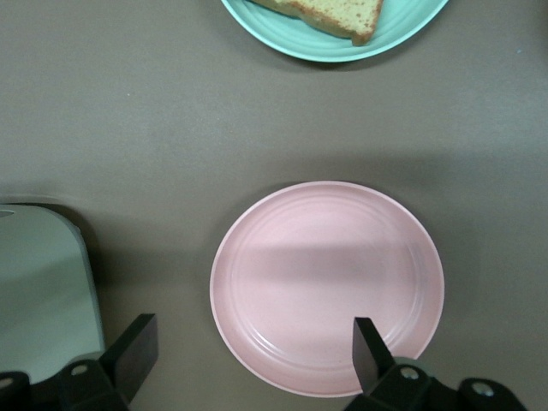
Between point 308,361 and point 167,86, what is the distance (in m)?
0.28

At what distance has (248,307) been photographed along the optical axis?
0.31m

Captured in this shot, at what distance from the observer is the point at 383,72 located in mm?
269

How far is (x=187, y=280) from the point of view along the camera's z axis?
0.31m

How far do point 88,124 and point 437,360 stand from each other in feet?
1.27

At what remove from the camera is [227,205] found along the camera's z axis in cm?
29.8

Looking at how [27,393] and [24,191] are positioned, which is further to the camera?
[24,191]

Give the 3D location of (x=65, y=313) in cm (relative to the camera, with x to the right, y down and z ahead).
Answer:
(-16.9, 8.4, 26.2)

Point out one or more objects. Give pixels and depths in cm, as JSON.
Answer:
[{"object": "pale pink plate", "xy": [327, 287], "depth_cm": 30.4}]

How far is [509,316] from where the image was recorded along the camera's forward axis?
30.2 centimetres

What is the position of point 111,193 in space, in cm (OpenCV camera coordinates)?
(-15.0, -1.4, 30.1)

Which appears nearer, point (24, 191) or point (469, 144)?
point (469, 144)

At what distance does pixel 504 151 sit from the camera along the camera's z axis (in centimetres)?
27.5

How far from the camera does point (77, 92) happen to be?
285 mm

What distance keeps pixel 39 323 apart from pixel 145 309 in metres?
0.10

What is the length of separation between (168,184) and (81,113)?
9.6 cm

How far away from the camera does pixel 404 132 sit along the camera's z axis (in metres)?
0.28

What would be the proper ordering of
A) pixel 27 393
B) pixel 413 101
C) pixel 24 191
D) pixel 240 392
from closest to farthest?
1. pixel 27 393
2. pixel 413 101
3. pixel 24 191
4. pixel 240 392
